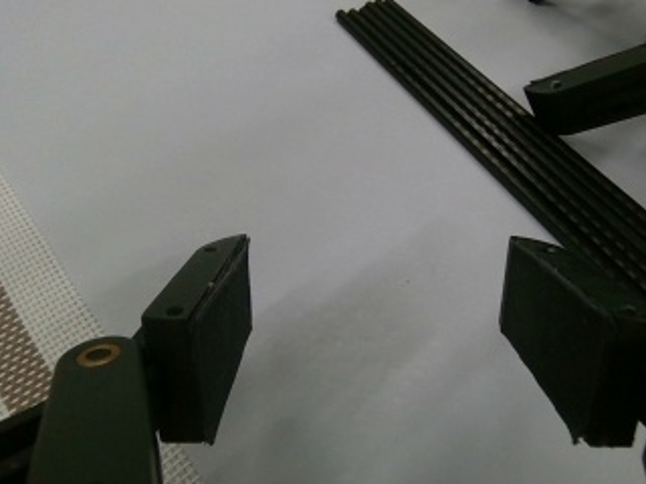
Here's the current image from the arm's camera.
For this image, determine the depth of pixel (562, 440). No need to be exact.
12 centimeters
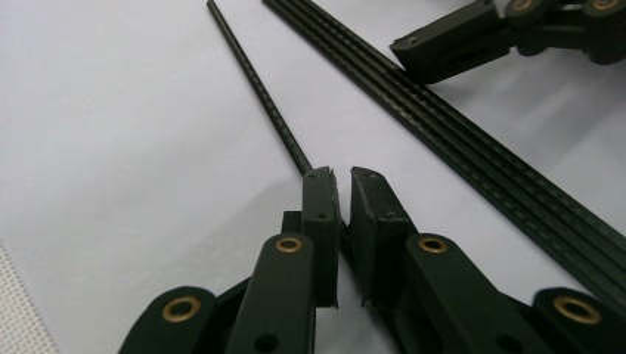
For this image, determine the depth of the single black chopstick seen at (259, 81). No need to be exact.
14 centimeters
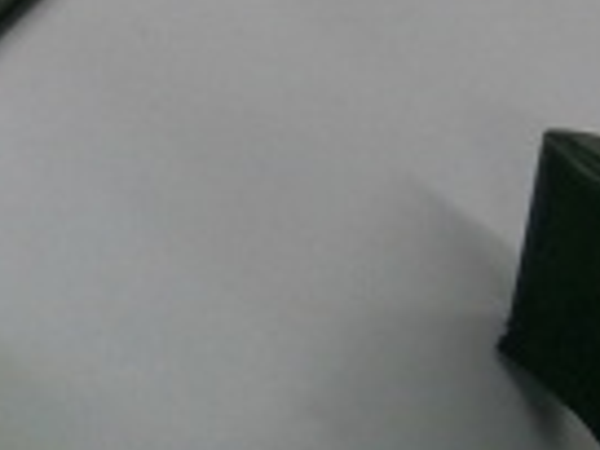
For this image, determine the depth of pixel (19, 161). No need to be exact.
11 centimeters
